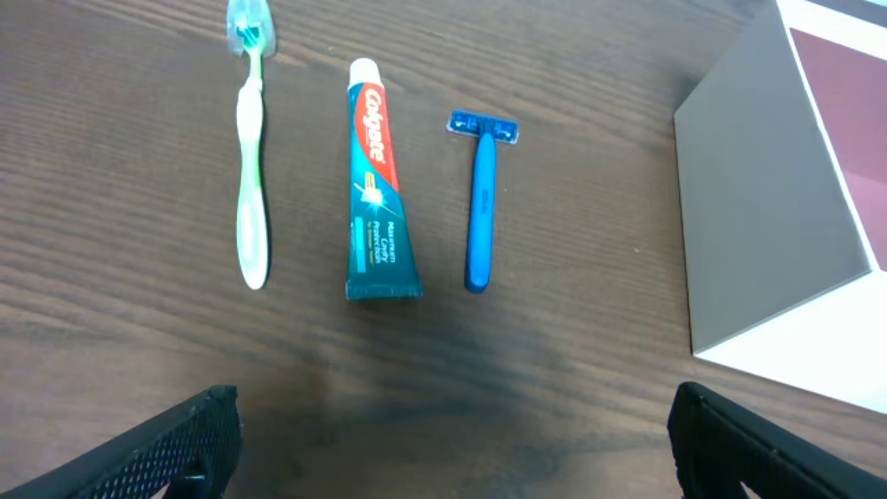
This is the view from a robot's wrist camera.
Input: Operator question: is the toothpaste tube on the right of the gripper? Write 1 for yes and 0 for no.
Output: 0
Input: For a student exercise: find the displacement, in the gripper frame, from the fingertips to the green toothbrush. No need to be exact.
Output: 11 centimeters to the left, 7 centimeters up, 22 centimeters forward
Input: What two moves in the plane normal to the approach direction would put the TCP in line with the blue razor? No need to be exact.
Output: 3 centimeters to the right, 2 centimeters up
